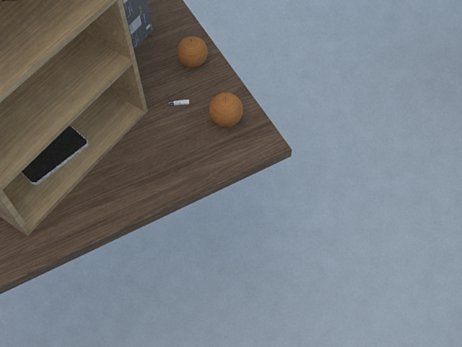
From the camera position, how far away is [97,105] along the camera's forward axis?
1.27m

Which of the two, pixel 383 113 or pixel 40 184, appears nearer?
pixel 40 184

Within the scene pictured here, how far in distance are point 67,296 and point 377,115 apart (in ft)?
4.71

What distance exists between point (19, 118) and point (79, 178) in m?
0.18

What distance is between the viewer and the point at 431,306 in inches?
77.61

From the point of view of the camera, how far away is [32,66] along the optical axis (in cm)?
90.3

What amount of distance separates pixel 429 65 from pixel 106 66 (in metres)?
1.86

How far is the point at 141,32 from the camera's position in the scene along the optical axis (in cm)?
136.5

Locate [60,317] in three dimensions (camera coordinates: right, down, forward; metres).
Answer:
(-0.592, 0.499, 1.977)

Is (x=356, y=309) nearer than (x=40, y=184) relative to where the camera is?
No

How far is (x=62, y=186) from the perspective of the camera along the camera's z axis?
1160mm

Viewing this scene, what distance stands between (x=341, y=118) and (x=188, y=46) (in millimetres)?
1258

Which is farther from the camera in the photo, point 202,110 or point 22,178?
point 202,110

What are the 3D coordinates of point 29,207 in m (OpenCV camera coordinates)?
(-0.402, 0.067, 1.136)

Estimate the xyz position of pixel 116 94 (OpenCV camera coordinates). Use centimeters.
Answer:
(-25.7, -17.7, 127.9)

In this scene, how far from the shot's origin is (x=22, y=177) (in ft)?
3.85

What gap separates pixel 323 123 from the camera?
2401 mm

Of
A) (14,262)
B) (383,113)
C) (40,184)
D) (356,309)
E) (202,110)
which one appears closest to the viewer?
(14,262)

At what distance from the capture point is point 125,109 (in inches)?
49.73

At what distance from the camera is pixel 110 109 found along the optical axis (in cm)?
126.4

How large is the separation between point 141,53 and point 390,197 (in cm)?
123.8

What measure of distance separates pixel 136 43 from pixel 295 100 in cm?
121.4

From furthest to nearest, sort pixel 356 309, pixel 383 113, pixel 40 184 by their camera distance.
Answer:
pixel 383 113, pixel 356 309, pixel 40 184
